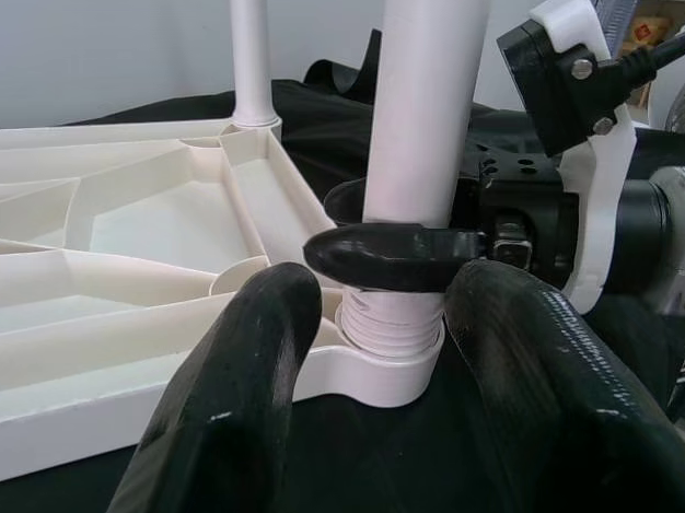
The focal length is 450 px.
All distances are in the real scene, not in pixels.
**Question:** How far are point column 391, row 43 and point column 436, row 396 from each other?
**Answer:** I'd say 0.149 meters.

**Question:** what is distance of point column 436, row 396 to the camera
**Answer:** Its depth is about 0.207 meters.

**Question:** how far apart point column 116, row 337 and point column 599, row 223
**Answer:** roughly 0.184 meters

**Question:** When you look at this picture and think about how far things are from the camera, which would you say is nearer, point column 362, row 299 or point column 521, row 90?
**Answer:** Point column 521, row 90 is closer.

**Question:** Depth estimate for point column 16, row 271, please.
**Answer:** Its depth is about 0.215 meters.

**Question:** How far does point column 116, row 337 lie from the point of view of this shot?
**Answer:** 0.184 meters.

